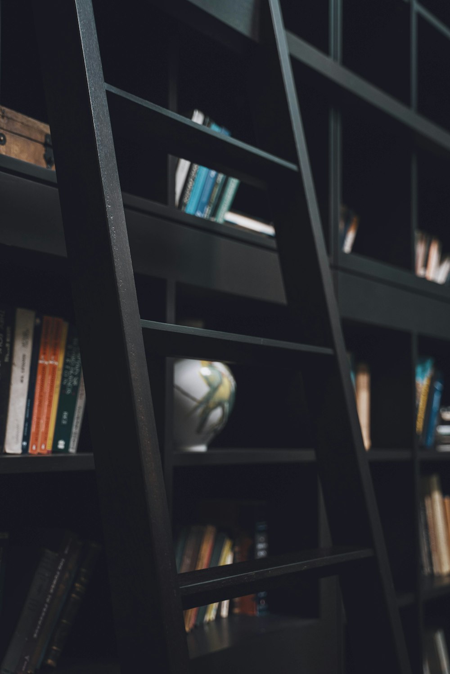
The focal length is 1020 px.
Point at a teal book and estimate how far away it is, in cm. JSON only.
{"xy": [200, 181], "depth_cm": 197.4}
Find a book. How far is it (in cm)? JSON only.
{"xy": [20, 379], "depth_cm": 168.1}
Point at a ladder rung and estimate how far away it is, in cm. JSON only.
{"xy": [264, 574], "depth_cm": 146.8}
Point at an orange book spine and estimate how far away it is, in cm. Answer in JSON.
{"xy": [40, 385], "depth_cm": 171.2}
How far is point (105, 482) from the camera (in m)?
1.41
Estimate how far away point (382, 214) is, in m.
2.49
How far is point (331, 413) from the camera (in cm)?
167.7
